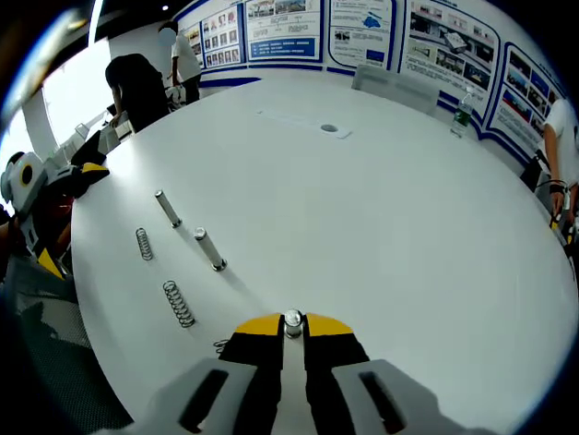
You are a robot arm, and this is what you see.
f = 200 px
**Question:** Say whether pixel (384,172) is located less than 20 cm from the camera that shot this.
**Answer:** no

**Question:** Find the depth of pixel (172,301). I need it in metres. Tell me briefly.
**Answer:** Pixel (172,301) is at a depth of 0.162 m.

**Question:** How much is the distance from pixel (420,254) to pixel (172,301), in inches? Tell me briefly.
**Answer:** Between pixel (420,254) and pixel (172,301), the distance is 11.2 in.

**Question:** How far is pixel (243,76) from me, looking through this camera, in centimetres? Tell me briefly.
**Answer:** From where the picture was taken, pixel (243,76) is about 222.2 cm away.

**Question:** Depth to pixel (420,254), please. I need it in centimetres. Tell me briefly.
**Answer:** Pixel (420,254) appears at a camera distance of 19.3 cm.

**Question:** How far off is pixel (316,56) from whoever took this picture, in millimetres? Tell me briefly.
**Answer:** From where the picture was taken, pixel (316,56) is about 1575 mm away.

